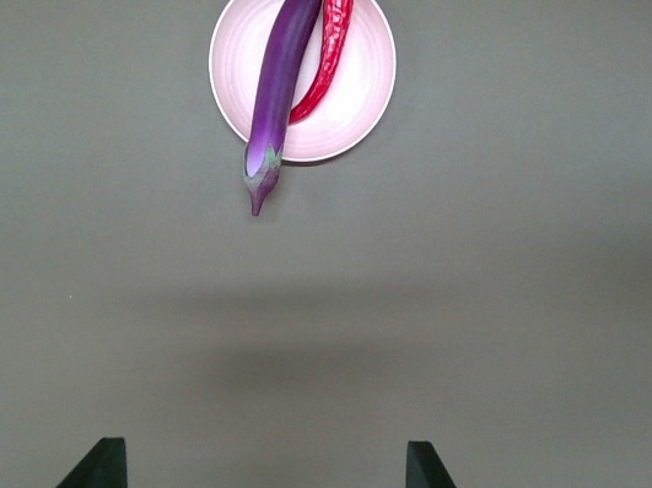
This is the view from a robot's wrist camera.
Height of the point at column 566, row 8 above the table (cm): 0.0
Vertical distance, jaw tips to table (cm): 39.9
